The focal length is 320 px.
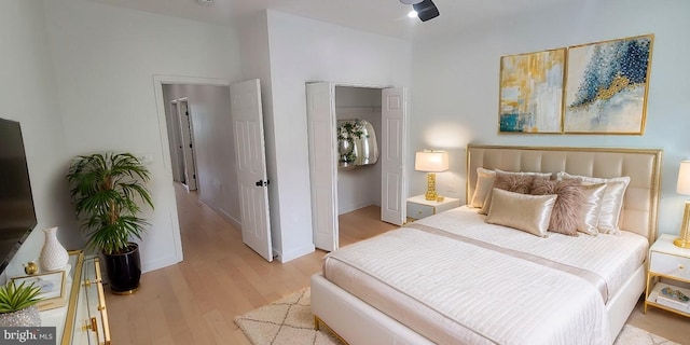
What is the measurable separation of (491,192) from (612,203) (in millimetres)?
953

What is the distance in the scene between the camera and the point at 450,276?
1907 mm

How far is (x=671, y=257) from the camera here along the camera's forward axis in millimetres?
2297

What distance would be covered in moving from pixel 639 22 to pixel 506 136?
1399 millimetres

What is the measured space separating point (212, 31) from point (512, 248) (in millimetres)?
3558

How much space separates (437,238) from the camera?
2.53 m

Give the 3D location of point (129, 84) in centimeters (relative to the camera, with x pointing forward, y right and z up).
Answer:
(304, -205, 84)

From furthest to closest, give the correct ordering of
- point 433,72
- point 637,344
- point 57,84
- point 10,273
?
point 433,72
point 57,84
point 637,344
point 10,273

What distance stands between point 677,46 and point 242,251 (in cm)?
448

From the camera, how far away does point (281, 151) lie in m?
3.37

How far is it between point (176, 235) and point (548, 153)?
13.0ft

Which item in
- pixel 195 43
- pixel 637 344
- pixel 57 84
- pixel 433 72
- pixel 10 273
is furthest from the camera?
pixel 433 72

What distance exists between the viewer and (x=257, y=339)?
2275mm

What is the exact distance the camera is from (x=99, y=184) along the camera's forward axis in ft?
8.94

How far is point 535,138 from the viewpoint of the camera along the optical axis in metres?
3.34

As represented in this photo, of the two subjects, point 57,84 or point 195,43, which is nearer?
point 57,84

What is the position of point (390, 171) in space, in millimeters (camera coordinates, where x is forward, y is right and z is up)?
(4555, 654, 8)

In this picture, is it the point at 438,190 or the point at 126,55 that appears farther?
the point at 438,190

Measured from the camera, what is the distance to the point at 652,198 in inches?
104

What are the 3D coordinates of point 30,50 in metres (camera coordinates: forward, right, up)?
(2.13, -2.10, 0.82)

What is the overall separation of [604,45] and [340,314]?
3.16 metres

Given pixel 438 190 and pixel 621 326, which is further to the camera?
pixel 438 190

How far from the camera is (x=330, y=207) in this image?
3592mm
